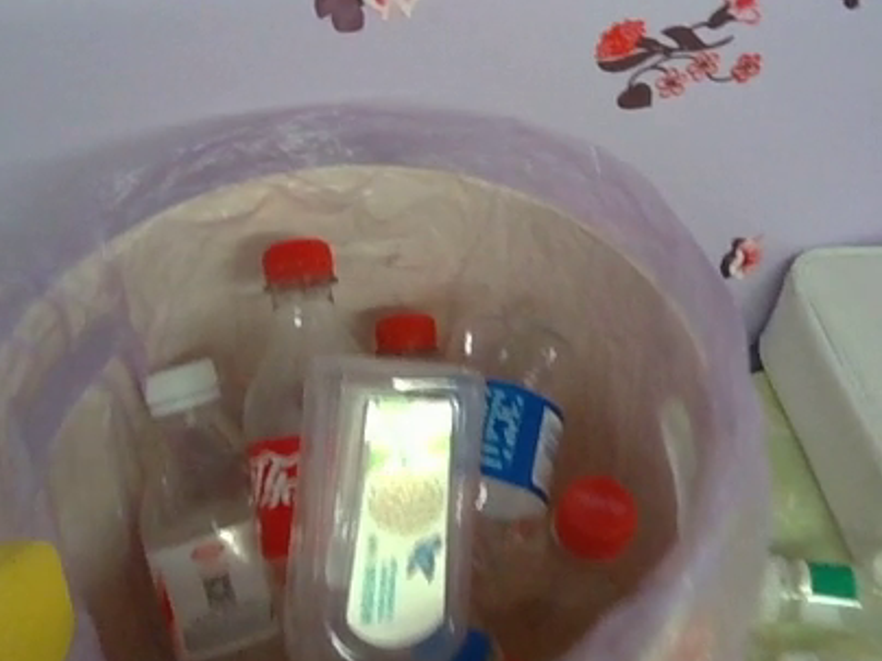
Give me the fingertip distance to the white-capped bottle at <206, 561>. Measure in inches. 12.0 inches from the fingertips.
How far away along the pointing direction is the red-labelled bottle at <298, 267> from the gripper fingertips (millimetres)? Around 256 millimetres to go.
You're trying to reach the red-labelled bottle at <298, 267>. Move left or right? The red-labelled bottle at <298, 267>? left.
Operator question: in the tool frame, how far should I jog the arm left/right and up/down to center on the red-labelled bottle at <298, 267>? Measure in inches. Move the gripper 3.4 inches left and 4.3 inches down.
